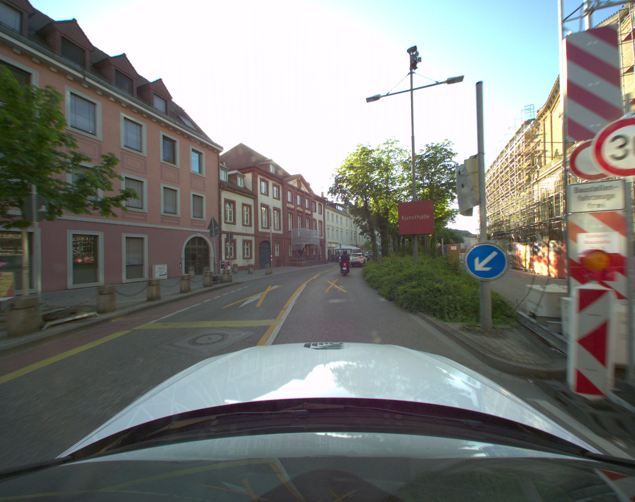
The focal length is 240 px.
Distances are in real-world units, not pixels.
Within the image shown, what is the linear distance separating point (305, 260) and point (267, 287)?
24482 millimetres

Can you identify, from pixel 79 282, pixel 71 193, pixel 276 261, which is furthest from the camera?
pixel 276 261

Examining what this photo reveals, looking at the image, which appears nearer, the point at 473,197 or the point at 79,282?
the point at 79,282

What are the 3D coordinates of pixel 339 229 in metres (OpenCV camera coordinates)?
(4.77, -4.62, 51.59)

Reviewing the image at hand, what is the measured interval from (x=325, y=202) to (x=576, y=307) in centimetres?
4281

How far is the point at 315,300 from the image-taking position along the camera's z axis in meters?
7.73

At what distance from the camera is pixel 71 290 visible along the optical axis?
1216 cm

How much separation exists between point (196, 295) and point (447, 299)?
9.01 meters

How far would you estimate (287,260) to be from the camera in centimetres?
3175

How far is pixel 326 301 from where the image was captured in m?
7.44

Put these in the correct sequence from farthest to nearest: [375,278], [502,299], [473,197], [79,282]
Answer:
[473,197] > [79,282] > [375,278] > [502,299]

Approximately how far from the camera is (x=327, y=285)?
36.5ft

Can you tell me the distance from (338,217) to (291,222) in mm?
20198

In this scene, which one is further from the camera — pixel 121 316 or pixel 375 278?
pixel 375 278

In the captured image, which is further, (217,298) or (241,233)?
(241,233)

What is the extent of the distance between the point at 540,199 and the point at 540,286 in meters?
25.5

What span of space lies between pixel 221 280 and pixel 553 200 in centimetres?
3114

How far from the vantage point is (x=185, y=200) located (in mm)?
18648

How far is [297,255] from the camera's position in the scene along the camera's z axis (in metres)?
33.9

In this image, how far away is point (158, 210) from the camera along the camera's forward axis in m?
16.7

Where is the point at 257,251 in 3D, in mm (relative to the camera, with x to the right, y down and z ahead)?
(-6504, 35, 26651)

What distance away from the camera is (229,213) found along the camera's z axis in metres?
23.2

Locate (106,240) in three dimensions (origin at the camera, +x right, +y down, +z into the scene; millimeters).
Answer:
(-11958, -583, 13920)
